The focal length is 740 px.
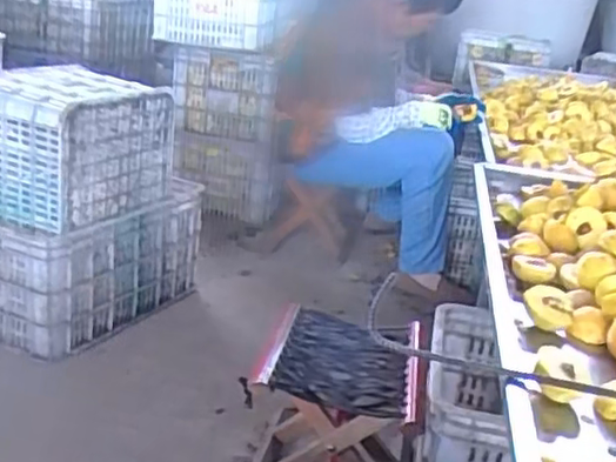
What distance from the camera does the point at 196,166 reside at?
230.0 centimetres

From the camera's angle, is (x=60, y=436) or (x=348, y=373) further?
(x=60, y=436)

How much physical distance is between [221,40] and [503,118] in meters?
0.910

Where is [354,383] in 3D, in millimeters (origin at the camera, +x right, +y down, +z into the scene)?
(70, 230, 1124)

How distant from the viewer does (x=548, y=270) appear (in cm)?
114.3

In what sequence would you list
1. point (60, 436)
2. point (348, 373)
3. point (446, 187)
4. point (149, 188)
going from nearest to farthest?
point (348, 373)
point (60, 436)
point (149, 188)
point (446, 187)

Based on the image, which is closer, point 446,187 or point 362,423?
point 362,423

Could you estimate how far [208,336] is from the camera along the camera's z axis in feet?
5.512

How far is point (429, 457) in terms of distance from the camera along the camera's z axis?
1.082 metres

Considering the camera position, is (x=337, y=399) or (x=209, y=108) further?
(x=209, y=108)

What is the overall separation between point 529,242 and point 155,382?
789 mm

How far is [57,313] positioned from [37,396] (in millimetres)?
177

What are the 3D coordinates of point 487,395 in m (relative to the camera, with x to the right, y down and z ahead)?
(0.330, 0.302, 1.366)

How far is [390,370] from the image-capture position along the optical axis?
1.154m

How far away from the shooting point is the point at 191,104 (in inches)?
89.22

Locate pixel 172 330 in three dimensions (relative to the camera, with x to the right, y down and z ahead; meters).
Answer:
(-0.309, 0.227, 1.700)

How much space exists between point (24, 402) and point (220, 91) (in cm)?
114.1

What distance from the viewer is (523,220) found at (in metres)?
1.376

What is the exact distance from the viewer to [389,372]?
115.3cm

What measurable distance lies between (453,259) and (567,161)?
0.404 metres

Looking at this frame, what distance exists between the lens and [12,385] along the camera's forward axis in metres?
1.413

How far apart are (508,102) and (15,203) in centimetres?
162.2

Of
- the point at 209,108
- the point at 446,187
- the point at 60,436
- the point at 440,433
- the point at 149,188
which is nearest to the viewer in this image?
the point at 440,433
